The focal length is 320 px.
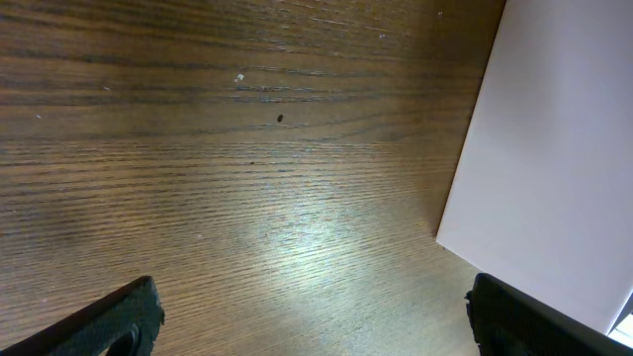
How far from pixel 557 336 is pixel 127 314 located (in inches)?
3.76

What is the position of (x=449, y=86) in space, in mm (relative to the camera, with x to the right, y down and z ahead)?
(69, -48, 168)

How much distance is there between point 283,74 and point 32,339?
0.098 meters

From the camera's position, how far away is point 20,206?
0.089m

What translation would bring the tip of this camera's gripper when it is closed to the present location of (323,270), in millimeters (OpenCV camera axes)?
(4, 14, 73)

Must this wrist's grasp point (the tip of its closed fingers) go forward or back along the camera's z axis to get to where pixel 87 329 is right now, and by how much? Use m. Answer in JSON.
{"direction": "back", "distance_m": 0.029}

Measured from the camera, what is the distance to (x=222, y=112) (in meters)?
0.110

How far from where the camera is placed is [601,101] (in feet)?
0.445

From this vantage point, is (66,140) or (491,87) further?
(491,87)

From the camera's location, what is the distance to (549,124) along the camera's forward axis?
153mm

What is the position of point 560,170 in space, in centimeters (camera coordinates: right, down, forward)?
(11.4, -0.4, 15.0)

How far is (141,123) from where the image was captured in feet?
0.321

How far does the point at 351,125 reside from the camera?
0.142 meters

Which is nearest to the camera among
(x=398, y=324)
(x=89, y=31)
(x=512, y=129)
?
(x=89, y=31)

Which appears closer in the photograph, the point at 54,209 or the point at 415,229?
the point at 54,209

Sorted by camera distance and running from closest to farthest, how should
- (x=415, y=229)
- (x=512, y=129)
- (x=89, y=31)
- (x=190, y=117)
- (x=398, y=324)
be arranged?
(x=89, y=31)
(x=190, y=117)
(x=512, y=129)
(x=415, y=229)
(x=398, y=324)

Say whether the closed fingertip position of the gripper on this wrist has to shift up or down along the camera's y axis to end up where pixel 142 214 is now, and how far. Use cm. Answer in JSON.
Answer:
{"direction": "up", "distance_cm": 2.2}

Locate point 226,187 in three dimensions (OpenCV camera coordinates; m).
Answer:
(-0.034, 0.003, 0.121)

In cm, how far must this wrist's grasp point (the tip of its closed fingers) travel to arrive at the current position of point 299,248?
5.8

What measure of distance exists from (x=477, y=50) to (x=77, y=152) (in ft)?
0.597

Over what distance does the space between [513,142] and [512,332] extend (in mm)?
121

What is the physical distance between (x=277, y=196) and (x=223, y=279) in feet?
0.138

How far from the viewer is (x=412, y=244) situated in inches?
8.05

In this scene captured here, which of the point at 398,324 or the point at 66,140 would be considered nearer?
the point at 66,140

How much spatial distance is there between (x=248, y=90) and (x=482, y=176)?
141mm

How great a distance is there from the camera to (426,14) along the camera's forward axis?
0.465 ft

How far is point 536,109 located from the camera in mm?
157
